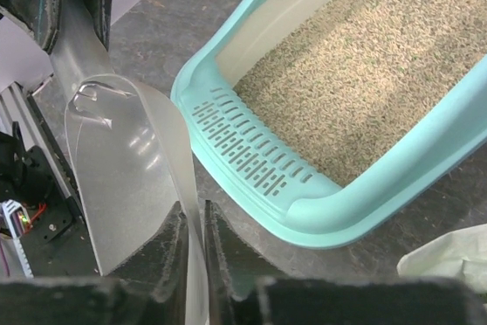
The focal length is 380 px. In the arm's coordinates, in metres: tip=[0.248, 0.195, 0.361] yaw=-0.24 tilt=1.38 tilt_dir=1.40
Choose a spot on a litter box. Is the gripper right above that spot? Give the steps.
Litter box: pixel (319, 214)
Spot straight below the gripper: (196, 209)
Error right in the image ≈ 0.041 m
Error up in the image ≈ 0.070 m
Image right, in the arm's axes = (cos(yaw), sin(yaw)) = (cos(-0.24), sin(-0.24)) = (0.971, -0.238)
Image up, in the arm's axes = (-sin(yaw), cos(yaw)) = (0.238, 0.971)
Move = error right × image right + error up × image up = 0.041 × (0.971, -0.238) + 0.070 × (0.238, 0.971) = (0.056, 0.058) m
New position = tip + move = (0.248, 0.195) + (0.056, 0.058) = (0.304, 0.253) m
Length of the move = √(0.056² + 0.058²) = 0.081 m
Lined up (within 0.02 m)? 0.081 ≥ 0.02, so no
